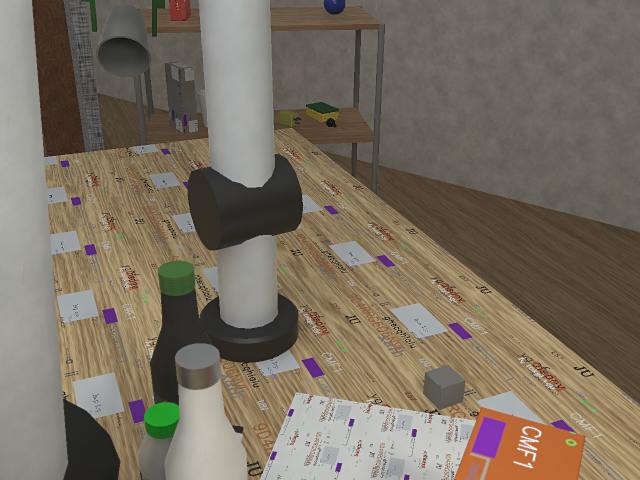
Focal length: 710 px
Input: Which is the closer of the two, the cup at x=121, y=49 or the block at x=444, y=387?
Output: the block
Input: Estimate the real-world distance between the surface at x=135, y=48 and the cup at x=121, y=49.
Output: 0.021 m
Input: What's the range from the camera to the surface at x=299, y=412?
Output: 0.781 m
Input: does the surface at x=371, y=306 sit closer to the lens than the surface at x=361, y=17 does
Output: yes
Input: the surface at x=411, y=411 vs the surface at x=135, y=48, which is further away
Output: the surface at x=135, y=48
Input: what depth is the surface at x=361, y=432 at
Output: 0.753 m
Input: how far is the surface at x=361, y=432 from the block at x=444, y=387 in real life
Output: 0.103 m
Input: How far is the surface at x=458, y=386 from me, looking through this camera?
Output: 0.784 m
